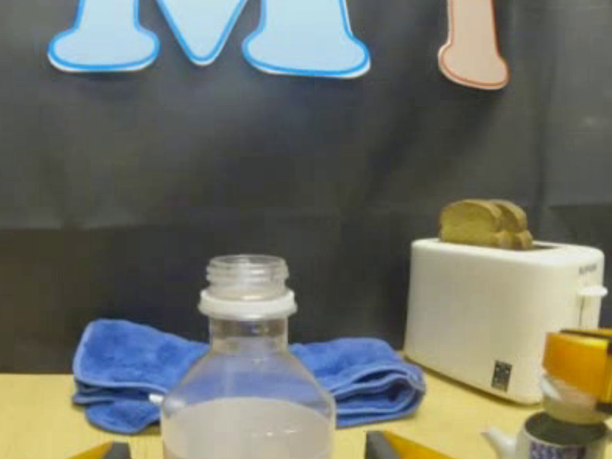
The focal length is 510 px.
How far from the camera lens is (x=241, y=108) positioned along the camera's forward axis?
533 mm

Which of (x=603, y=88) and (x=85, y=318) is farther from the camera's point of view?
(x=603, y=88)

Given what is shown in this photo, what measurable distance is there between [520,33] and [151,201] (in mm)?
615

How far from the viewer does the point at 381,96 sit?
59.1 cm

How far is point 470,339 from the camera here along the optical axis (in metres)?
0.52

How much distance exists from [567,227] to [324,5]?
0.52m

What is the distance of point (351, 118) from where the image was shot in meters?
0.58

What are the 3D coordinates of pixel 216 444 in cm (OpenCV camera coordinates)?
(-2.9, 8.6, 15.9)

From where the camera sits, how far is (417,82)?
2.004ft

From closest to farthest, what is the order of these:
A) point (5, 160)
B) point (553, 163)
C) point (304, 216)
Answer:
point (5, 160) → point (304, 216) → point (553, 163)

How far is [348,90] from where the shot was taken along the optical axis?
1.887 feet

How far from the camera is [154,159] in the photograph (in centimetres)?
50.7

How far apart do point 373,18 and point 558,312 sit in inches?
17.87

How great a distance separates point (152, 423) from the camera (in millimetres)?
437

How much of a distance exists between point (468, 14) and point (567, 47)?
21.6 cm

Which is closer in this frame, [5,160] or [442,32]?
[5,160]

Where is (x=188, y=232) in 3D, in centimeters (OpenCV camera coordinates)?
(-12.6, 0.4, 52.6)

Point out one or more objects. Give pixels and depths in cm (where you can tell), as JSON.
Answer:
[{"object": "water bottle", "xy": [246, 455]}, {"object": "teapot", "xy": [564, 450], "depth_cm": 24.4}]
